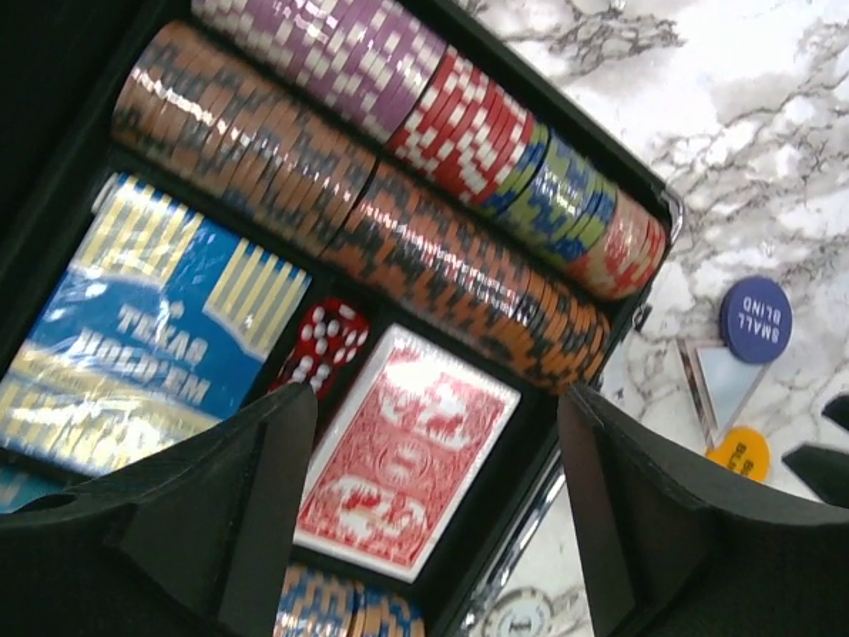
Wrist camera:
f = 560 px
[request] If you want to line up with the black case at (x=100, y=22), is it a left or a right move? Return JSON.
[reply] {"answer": "left"}
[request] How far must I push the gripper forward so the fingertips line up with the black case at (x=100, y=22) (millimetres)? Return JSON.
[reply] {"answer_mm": 76}
